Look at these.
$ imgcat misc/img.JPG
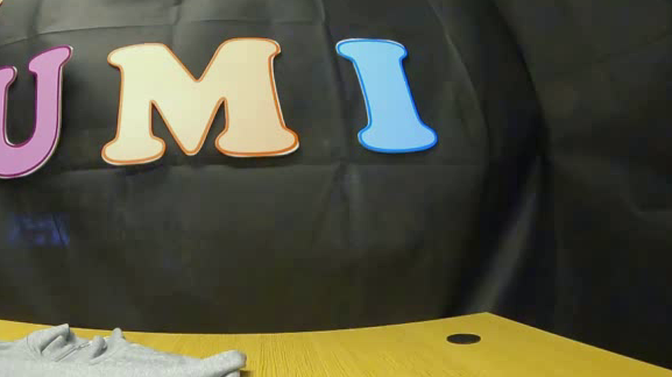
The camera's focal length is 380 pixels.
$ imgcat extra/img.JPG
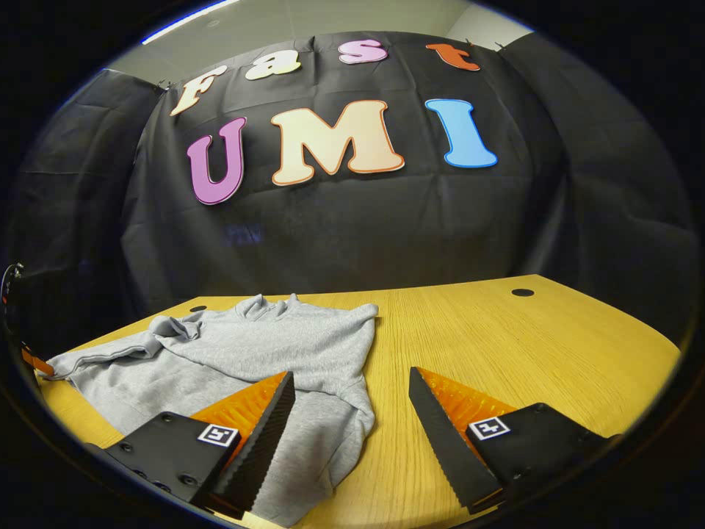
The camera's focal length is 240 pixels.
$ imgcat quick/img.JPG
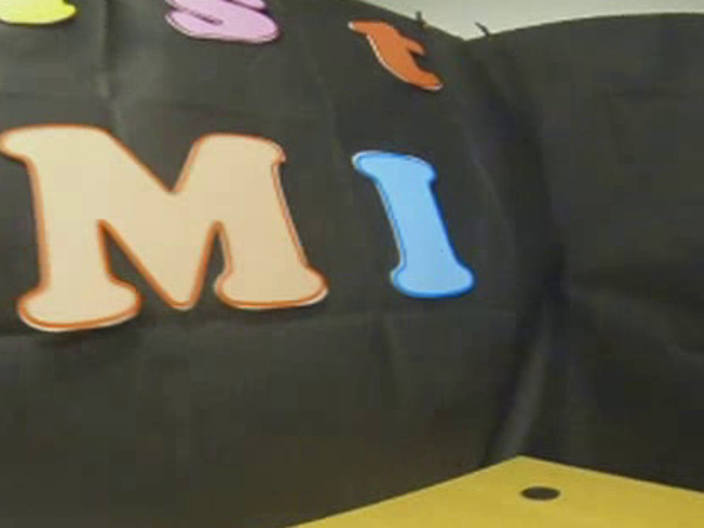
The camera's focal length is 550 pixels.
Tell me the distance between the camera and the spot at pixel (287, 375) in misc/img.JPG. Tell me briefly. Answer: Looks like 424mm.
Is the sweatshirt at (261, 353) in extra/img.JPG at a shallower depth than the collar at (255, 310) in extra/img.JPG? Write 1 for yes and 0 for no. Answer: 1
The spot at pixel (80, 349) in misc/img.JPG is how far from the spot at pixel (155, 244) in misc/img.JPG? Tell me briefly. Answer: Around 269mm.
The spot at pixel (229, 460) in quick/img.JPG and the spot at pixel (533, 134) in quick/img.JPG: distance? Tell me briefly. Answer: Roughly 922mm.
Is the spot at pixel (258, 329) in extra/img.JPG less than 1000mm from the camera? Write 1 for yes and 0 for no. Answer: 1
